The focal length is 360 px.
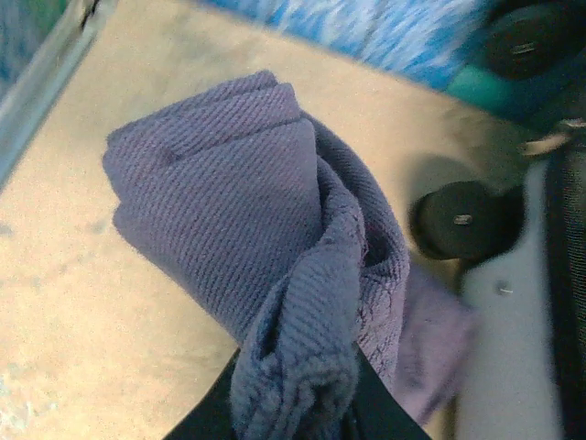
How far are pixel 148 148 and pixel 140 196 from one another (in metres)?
0.013

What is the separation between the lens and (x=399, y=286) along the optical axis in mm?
103

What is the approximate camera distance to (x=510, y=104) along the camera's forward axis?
35.2 cm

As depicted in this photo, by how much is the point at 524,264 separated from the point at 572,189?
0.051 meters

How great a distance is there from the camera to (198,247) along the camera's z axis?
0.097m

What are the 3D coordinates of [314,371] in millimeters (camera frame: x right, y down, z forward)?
(3, 26, 61)

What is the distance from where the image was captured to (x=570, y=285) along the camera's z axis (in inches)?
7.20

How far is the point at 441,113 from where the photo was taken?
1.128 feet

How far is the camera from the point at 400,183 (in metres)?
0.311

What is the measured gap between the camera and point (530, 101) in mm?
344

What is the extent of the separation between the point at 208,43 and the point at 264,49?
0.050m

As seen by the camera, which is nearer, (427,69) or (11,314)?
(11,314)

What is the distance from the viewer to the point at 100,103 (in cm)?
28.1

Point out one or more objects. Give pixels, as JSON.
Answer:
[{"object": "bunched purple towel", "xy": [265, 229]}]

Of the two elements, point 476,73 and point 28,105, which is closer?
point 28,105

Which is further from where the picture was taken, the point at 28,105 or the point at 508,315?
the point at 28,105

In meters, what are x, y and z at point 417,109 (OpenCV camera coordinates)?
(0.118, -0.106, 0.340)

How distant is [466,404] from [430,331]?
0.051 metres
